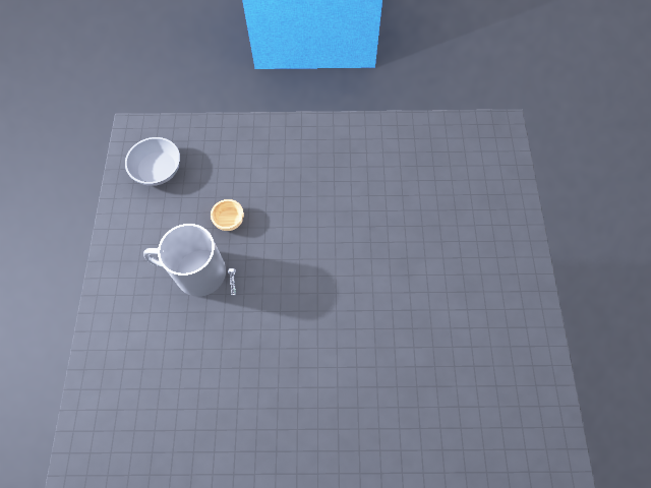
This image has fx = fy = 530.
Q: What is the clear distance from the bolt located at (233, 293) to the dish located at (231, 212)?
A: 7.1cm.
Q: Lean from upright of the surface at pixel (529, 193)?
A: 90°.
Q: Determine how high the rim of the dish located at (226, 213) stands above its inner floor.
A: 2.2cm.
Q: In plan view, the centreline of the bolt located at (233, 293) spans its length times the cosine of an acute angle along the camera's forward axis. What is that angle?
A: 7°.
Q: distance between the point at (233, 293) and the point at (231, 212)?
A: 15.6cm.
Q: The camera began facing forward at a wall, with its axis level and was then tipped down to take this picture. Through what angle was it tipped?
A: 66°.
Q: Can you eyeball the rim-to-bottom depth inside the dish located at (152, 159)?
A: 2.6cm.
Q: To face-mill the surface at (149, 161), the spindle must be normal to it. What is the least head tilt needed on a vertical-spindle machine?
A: 2°.
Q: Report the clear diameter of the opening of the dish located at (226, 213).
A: 5.1cm.
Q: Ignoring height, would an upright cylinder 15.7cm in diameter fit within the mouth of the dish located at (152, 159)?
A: No.
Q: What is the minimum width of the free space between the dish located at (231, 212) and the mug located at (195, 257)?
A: 3.7cm.
